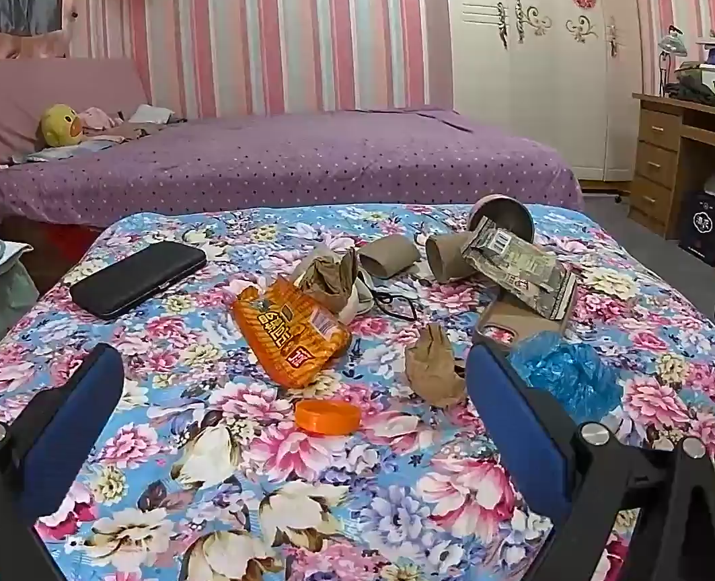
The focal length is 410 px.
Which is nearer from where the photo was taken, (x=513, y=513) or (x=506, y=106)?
(x=513, y=513)

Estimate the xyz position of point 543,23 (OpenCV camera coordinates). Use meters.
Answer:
(1.281, -1.620, 2.070)

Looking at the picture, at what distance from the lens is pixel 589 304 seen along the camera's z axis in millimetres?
373

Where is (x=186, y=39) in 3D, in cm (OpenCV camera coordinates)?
(-122.7, -185.0, 248.1)

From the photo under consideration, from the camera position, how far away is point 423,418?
0.864 feet

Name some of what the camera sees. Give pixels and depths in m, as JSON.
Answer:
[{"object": "white wardrobe", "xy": [527, 25], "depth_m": 2.078}, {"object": "yellow duck plush", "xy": [60, 126], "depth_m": 1.450}, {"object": "purple bed", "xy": [292, 166], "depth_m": 1.100}, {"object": "black phone", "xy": [136, 279], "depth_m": 0.392}, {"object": "floral cloth", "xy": [292, 508], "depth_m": 0.203}]

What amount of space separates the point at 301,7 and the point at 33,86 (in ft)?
6.345

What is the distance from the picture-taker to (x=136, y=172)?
1081mm

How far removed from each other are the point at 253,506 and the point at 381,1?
3156 mm

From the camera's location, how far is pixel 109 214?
1088mm

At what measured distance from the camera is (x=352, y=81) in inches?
108.36

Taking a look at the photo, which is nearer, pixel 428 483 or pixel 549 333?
pixel 428 483

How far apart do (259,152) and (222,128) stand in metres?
0.787

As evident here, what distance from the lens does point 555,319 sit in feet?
1.146

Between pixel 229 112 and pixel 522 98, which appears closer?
pixel 522 98

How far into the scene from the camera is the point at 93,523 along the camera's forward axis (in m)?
0.170

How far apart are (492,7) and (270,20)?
5.163ft

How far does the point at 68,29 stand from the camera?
155.9cm
